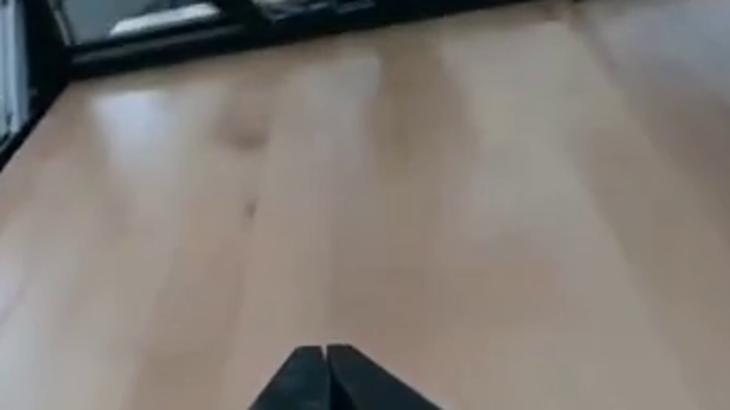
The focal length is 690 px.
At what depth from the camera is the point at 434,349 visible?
31.7 cm

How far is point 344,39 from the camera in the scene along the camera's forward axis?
0.668 meters

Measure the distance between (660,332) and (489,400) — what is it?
81mm

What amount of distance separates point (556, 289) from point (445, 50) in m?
0.312

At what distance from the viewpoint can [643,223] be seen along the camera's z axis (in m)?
0.378

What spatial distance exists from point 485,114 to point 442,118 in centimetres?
2.8

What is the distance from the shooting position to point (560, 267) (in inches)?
13.99

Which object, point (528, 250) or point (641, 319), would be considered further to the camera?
point (528, 250)

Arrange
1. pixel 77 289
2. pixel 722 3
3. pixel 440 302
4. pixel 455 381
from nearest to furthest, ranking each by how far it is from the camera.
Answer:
pixel 455 381, pixel 440 302, pixel 77 289, pixel 722 3

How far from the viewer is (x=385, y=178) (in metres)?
0.445

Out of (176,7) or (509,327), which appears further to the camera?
(176,7)

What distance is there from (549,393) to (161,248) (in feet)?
0.778

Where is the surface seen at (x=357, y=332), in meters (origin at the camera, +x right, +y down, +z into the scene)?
(-0.004, 0.061, 0.331)

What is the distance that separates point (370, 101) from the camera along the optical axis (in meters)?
0.542

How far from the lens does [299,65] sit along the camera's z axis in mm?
629

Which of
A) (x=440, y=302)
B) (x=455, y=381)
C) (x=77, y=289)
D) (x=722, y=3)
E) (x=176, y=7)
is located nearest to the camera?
(x=455, y=381)

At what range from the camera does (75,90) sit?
673 mm

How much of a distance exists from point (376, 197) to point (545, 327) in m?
0.141

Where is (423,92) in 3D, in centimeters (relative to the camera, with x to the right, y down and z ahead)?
(4.1, -8.3, 54.3)

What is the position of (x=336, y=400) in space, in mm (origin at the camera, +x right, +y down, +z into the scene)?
(-4, 24, 85)

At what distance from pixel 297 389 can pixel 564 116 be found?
1.402ft

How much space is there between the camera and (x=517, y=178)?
16.78 inches

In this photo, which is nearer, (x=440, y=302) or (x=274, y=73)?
(x=440, y=302)
